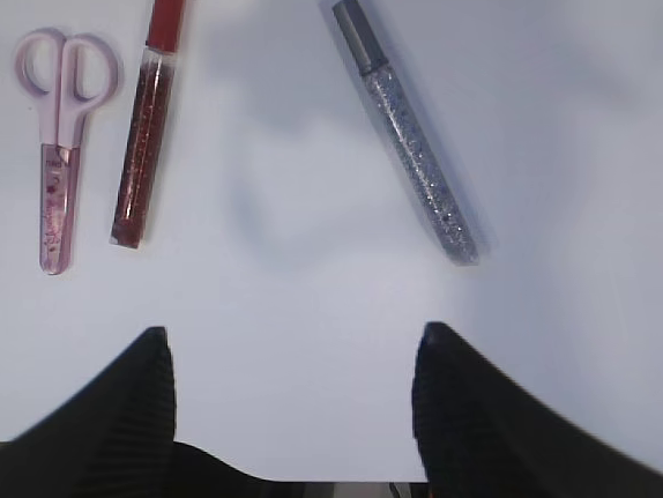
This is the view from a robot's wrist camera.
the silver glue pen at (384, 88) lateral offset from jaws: Right: 4 cm
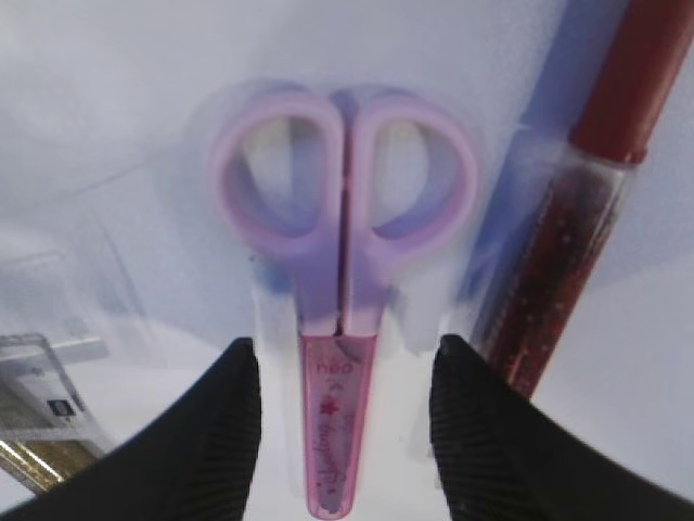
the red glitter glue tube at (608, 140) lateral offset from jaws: Right: 5 cm
